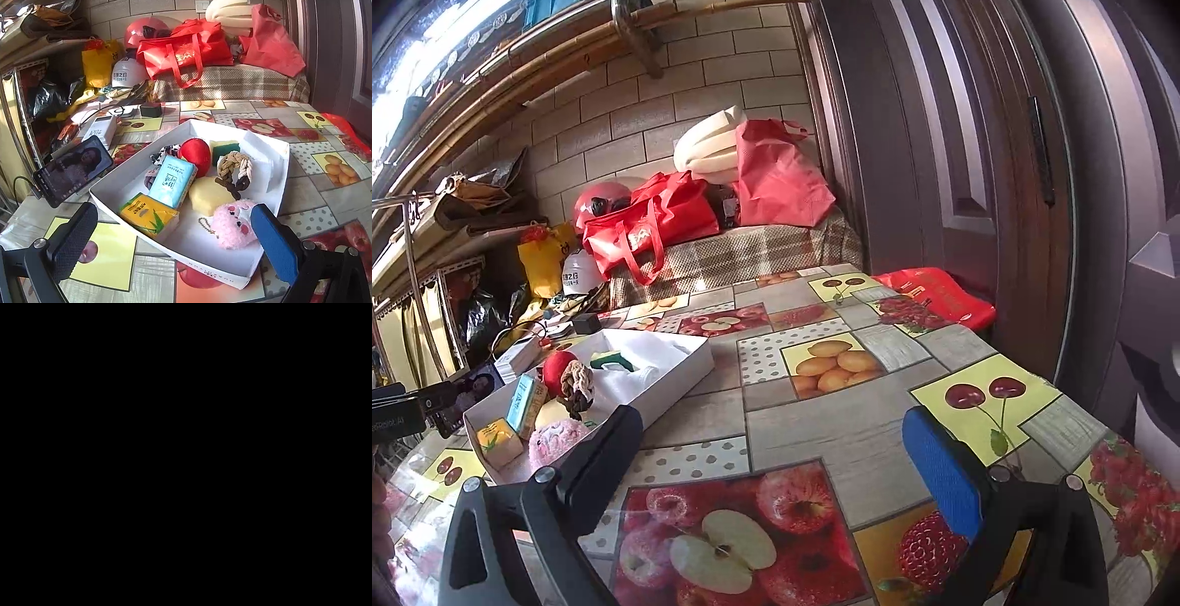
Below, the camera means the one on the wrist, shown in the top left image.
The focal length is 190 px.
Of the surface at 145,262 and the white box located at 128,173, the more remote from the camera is the white box located at 128,173.
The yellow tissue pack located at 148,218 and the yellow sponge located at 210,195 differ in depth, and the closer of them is the yellow tissue pack.
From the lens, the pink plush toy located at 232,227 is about 0.20 meters away.
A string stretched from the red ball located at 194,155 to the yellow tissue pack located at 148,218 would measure 0.12 meters.
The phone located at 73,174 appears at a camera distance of 0.29 meters.
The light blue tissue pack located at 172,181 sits 0.26 meters from the camera.
